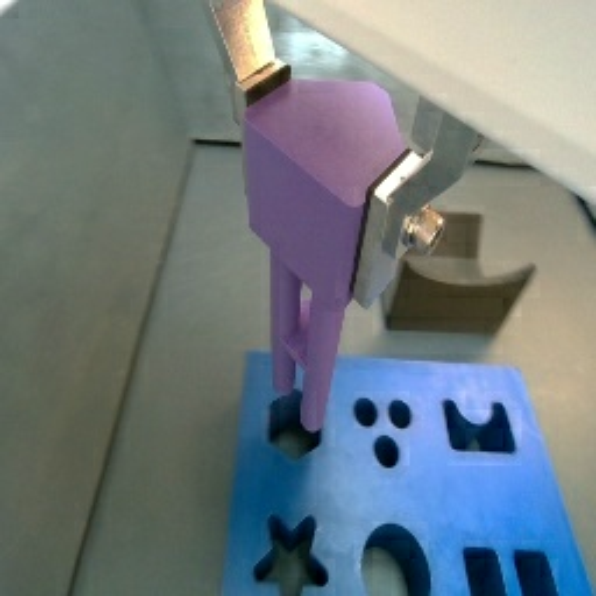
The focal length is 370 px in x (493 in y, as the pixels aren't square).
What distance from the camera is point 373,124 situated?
0.457 ft

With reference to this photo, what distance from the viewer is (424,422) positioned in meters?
0.27

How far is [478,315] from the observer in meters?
0.36

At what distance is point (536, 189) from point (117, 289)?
538 mm

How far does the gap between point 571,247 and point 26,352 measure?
572 mm

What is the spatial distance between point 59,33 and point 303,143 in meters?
0.33

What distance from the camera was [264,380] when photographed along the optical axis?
0.29 meters

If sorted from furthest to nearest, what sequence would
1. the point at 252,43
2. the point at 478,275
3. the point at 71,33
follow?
1. the point at 478,275
2. the point at 71,33
3. the point at 252,43

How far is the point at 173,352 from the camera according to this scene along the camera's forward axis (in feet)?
1.16

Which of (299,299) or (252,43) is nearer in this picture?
(252,43)

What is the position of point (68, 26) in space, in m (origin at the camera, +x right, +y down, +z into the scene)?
(-0.214, -0.198, 0.348)

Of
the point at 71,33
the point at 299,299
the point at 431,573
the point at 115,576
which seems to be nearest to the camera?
the point at 299,299

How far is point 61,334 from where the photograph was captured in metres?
0.29

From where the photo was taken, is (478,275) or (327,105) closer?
(327,105)

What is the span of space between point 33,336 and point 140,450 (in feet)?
0.35

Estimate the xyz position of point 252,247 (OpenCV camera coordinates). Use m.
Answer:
(-0.045, -0.046, 0.425)

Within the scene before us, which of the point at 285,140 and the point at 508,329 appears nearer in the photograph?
the point at 285,140

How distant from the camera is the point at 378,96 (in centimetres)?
14.7

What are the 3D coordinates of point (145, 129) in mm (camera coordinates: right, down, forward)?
(-173, -153, 432)

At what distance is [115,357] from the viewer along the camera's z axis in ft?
1.08

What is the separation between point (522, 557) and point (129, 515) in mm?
282

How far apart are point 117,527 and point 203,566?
0.235ft

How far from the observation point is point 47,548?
0.25 m
